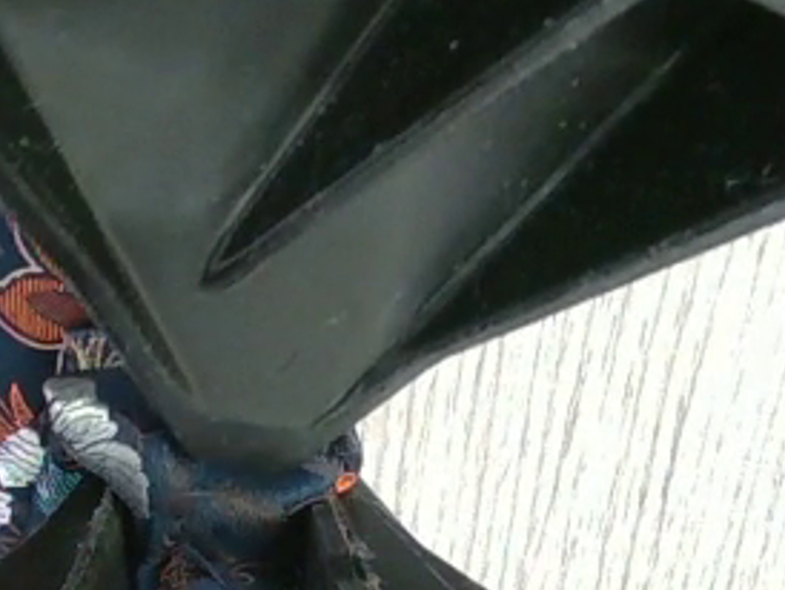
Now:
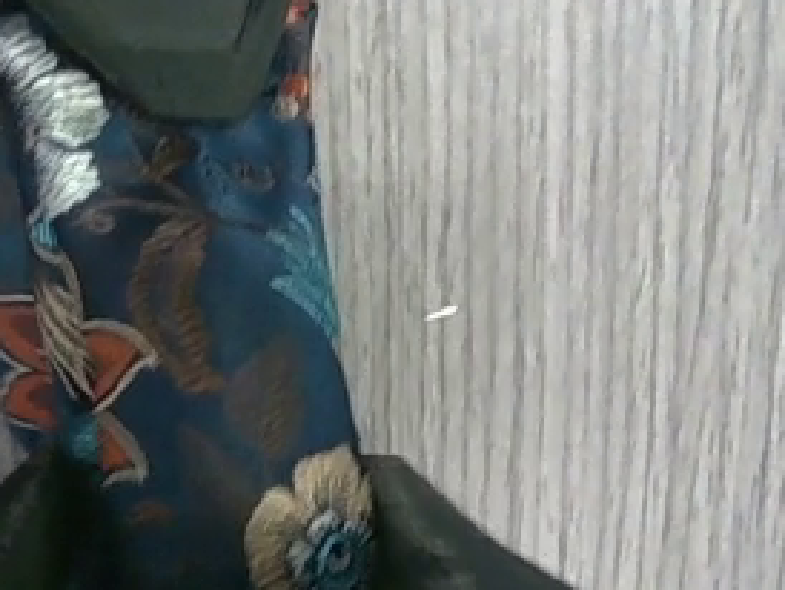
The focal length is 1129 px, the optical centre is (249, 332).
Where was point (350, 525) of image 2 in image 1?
moved
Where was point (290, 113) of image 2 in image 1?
moved
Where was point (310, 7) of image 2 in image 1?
moved
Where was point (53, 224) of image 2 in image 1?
moved
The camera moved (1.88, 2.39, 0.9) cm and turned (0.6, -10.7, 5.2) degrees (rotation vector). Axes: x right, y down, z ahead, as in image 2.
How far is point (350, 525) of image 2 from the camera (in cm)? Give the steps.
Match in image 1: it moved, so can't triangulate
Estimated depth ~ 12.0 cm
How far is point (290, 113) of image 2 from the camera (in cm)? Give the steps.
Match in image 1: it moved, so can't triangulate
Estimated depth ~ 12.4 cm
